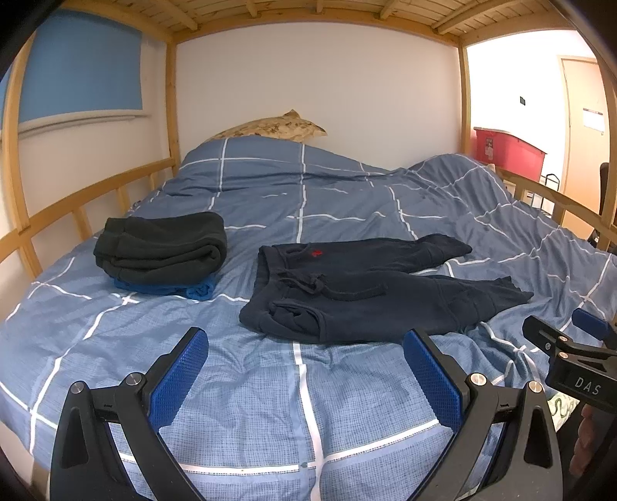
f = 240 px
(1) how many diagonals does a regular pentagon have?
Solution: A regular pentagon has five diagonals.
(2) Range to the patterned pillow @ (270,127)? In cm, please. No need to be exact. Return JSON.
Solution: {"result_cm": 92}
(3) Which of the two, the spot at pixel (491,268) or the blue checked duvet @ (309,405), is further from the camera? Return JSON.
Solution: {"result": "spot at pixel (491,268)"}
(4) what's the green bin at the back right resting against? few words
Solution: the bin is red, not green
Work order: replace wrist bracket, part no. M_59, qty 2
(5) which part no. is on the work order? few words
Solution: part no. M_59
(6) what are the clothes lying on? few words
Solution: a bed with a blue cover
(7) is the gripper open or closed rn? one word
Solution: Open
